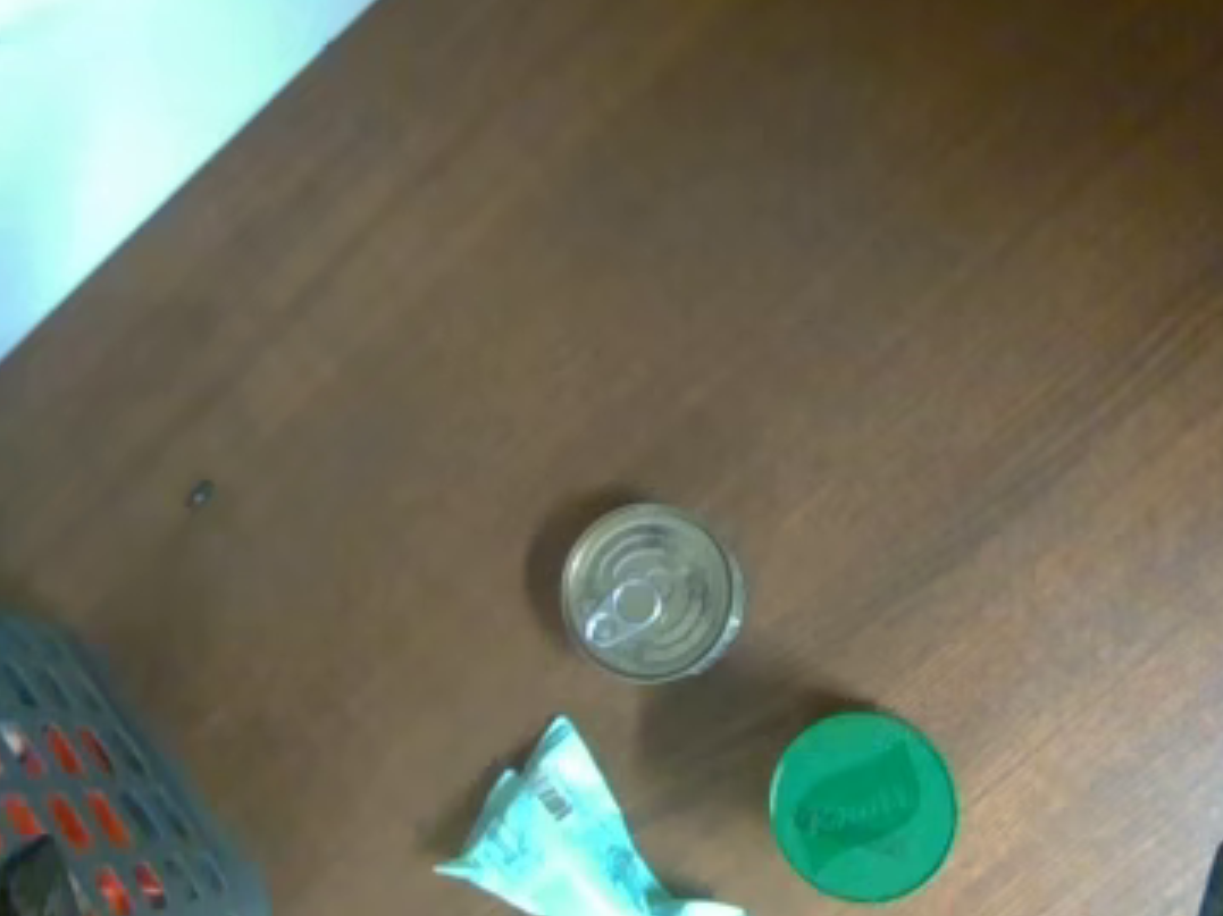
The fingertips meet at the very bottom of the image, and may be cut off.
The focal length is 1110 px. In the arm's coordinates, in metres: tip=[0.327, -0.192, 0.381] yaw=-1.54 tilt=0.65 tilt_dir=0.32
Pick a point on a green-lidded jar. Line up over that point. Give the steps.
Green-lidded jar: at (863, 798)
Where the gripper would land: (830, 752)
Gap right in the image ~ 0.012 m
Gap up in the image ~ -0.016 m
Image right, in the arm's axes = (cos(yaw), sin(yaw)) = (cos(-1.54), sin(-1.54)) = (0.031, -1.000)
Image up, in the arm's axes = (-sin(yaw), cos(yaw)) = (1.000, 0.031)
Move = gap right * image right + gap up * image up = 0.012 * (0.031, -1.000) + (-0.016) * (1.000, 0.031) = (-0.016, -0.012) m
Target = tip + move = (0.327, -0.192) + (-0.016, -0.012) = (0.311, -0.204) m
Distance to move = sqrt((-0.016)**2 + (-0.012)**2) = 0.02000 m
Lined up already (within 0.02 m)? 0.02000 >= 0.02, so no
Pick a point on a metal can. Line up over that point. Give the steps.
Metal can: at (648, 566)
Where the gripper would land: (830, 752)
Gap right in the image ~ -0.078 m
Gap up in the image ~ 0.073 m
Image right, in the arm's axes = (cos(yaw), sin(yaw)) = (cos(-1.54), sin(-1.54)) = (0.031, -1.000)
Image up, in the arm's axes = (-sin(yaw), cos(yaw)) = (1.000, 0.031)
Move = gap right * image right + gap up * image up = -0.078 * (0.031, -1.000) + 0.073 * (1.000, 0.031) = (0.071, 0.080) m
Target = tip + move = (0.327, -0.192) + (0.071, 0.080) = (0.398, -0.112) m
Distance to move = sqrt(0.071**2 + 0.080**2) = 0.107 m
Lined up already (within 0.02 m)? 0.107 >= 0.02, so no
